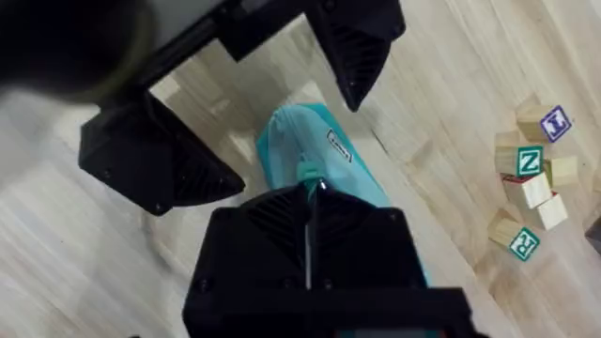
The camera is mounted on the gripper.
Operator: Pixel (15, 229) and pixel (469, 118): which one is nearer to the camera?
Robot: pixel (15, 229)
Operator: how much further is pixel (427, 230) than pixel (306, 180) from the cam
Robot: about 17.0 centimetres
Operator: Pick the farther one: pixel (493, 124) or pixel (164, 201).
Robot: pixel (493, 124)
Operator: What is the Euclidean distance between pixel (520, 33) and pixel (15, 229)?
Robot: about 52.4 centimetres
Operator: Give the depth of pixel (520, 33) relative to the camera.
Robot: about 36.2 centimetres
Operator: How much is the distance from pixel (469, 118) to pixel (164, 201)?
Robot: about 31.3 centimetres
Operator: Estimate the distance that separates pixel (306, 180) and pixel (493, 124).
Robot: about 26.8 centimetres
